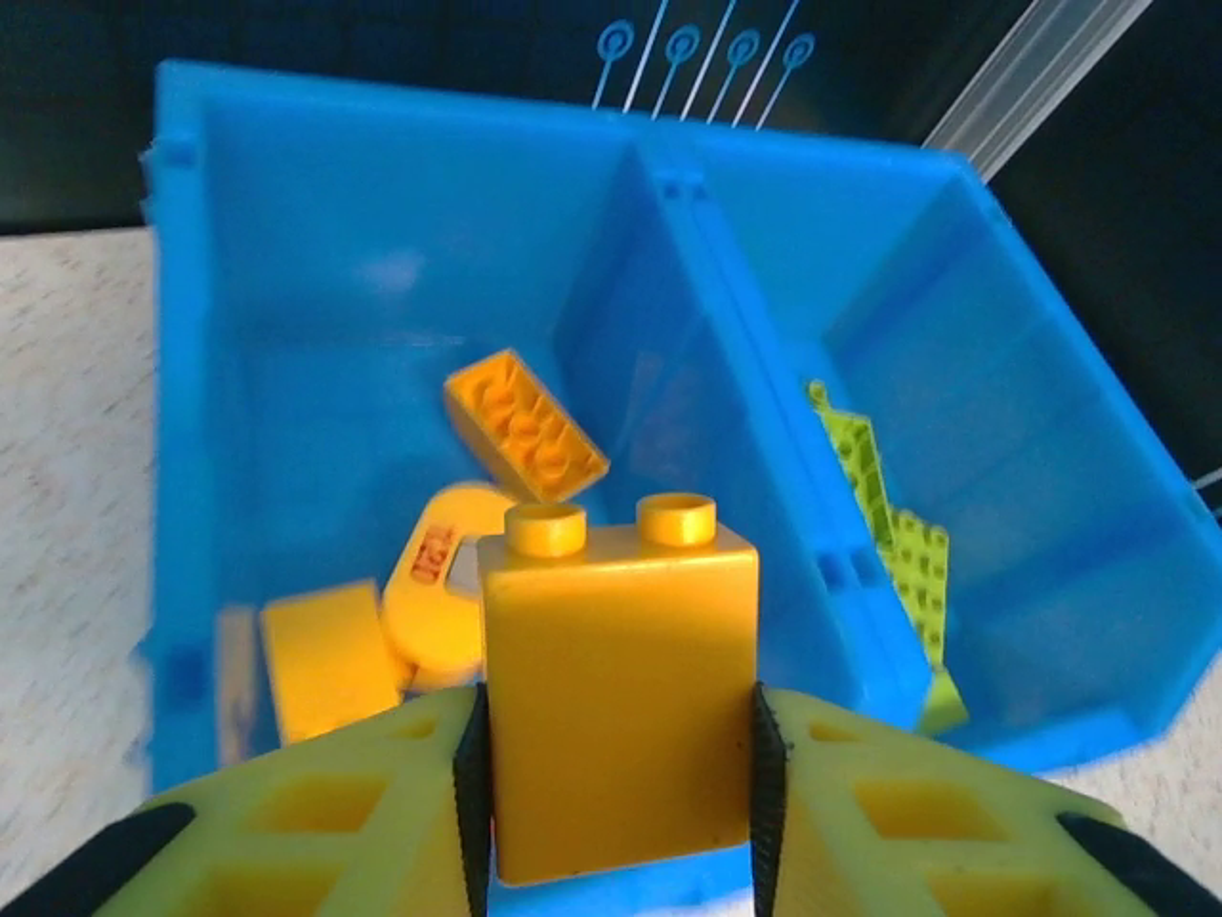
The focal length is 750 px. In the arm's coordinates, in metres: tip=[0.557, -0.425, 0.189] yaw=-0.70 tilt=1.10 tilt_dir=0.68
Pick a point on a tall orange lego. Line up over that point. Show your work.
Tall orange lego: at (619, 700)
Spot straight below the gripper: (621, 730)
Error right in the picture ≈ -0.003 m
Error up in the picture ≈ 0.001 m
Picture right, in the arm's axes = (cos(yaw), sin(yaw)) = (cos(-0.70), sin(-0.70)) = (0.765, -0.644)
Picture up, in the arm's axes = (-sin(yaw), cos(yaw)) = (0.644, 0.765)
Move = error right × picture right + error up × picture up = -0.003 × (0.765, -0.644) + 0.001 × (0.644, 0.765) = (-0.002, 0.003) m
New position = tip + move = (0.557, -0.425) + (-0.002, 0.003) = (0.555, -0.422) m
Length of the move = √((-0.002)² + 0.003²) = 0.004 m
Lined up to begin with (within 0.02 m)? 0.004 < 0.02, so yes
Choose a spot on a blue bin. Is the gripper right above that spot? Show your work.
Blue bin: at (344, 230)
Spot straight below the gripper: (621, 730)
Error right in the picture ≈ -0.067 m
Error up in the picture ≈ 0.182 m
Picture right, in the arm's axes = (cos(yaw), sin(yaw)) = (cos(-0.70), sin(-0.70)) = (0.765, -0.644)
Picture up, in the arm's axes = (-sin(yaw), cos(yaw)) = (0.644, 0.765)
Move = error right × picture right + error up × picture up = -0.067 × (0.765, -0.644) + 0.182 × (0.644, 0.765) = (0.066, 0.182) m
New position = tip + move = (0.557, -0.425) + (0.066, 0.182) = (0.623, -0.243) m
Length of the move = √(0.066² + 0.182²) = 0.194 m
Lined up (within 0.02 m)? 0.194 ≥ 0.02, so no
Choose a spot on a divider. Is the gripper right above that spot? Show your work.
Divider: at (736, 363)
Spot straight below the gripper: (621, 730)
Error right in the picture ≈ 0.054 m
Error up in the picture ≈ 0.120 m
Picture right, in the arm's axes = (cos(yaw), sin(yaw)) = (cos(-0.70), sin(-0.70)) = (0.765, -0.644)
Picture up, in the arm's axes = (-sin(yaw), cos(yaw)) = (0.644, 0.765)
Move = error right × picture right + error up × picture up = 0.054 × (0.765, -0.644) + 0.120 × (0.644, 0.765) = (0.119, 0.057) m
New position = tip + move = (0.557, -0.425) + (0.119, 0.057) = (0.676, -0.368) m
Length of the move = √(0.119² + 0.057²) = 0.132 m
Lined up (within 0.02 m)? 0.132 ≥ 0.02, so no
